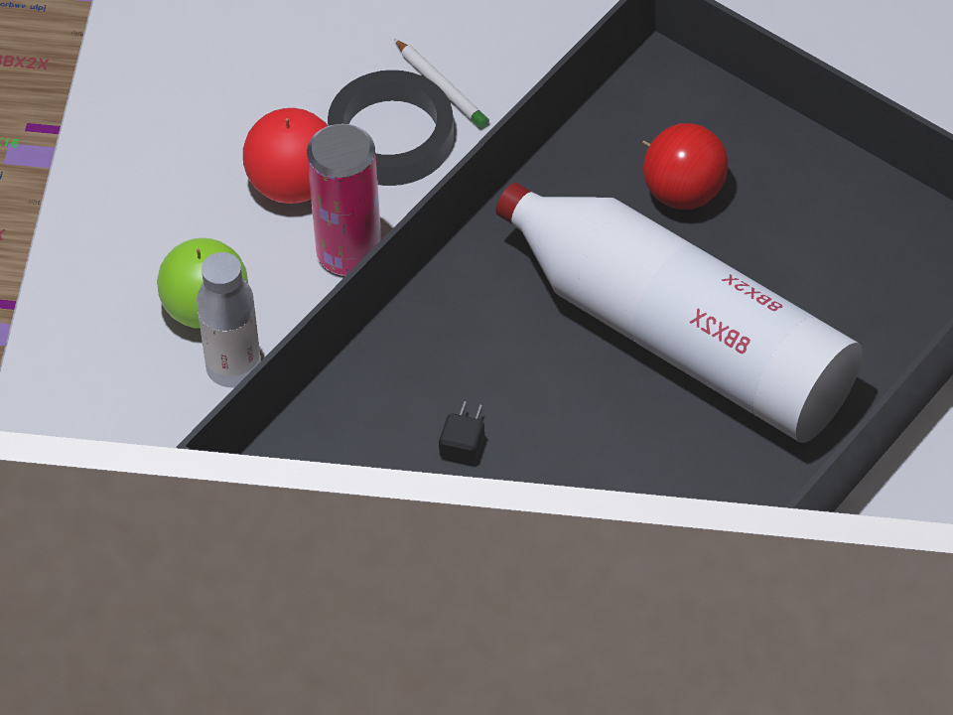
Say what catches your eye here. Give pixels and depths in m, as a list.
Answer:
- marker [443,84]: 3.220 m

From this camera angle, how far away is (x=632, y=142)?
3189mm

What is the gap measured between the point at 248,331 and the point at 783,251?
43.9 cm

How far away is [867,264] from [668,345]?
20.5cm

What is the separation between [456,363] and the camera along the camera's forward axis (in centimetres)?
306.3

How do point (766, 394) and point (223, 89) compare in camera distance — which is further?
point (223, 89)

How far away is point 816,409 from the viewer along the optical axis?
2.980 m

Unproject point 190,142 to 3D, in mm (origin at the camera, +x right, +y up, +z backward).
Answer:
(-234, 176, -3204)

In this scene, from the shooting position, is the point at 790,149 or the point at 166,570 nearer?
the point at 166,570

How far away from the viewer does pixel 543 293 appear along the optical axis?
310.2 centimetres

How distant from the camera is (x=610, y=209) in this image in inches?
119.75

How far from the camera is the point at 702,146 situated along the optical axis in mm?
3100

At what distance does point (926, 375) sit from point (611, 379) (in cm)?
24.6

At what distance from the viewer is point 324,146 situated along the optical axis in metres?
3.026

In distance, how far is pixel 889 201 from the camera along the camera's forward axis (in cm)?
314.8

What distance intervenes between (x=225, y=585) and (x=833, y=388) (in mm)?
732

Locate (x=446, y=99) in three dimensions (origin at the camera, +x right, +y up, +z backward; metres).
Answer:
(-0.025, 0.210, -3.193)

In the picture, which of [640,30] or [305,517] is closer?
[305,517]
